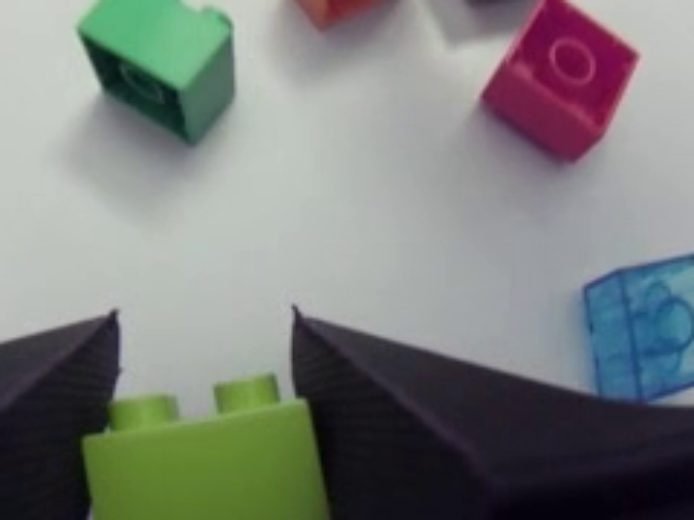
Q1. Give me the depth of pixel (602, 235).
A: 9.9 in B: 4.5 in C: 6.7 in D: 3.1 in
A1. C

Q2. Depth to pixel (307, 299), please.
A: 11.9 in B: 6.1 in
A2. B

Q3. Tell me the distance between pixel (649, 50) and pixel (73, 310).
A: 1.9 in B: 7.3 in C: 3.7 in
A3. B

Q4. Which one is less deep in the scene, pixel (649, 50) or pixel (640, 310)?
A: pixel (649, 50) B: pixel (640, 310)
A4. B

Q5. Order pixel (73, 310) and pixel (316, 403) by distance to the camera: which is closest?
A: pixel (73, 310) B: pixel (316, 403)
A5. B

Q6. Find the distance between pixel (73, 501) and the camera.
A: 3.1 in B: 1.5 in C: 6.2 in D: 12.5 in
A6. A

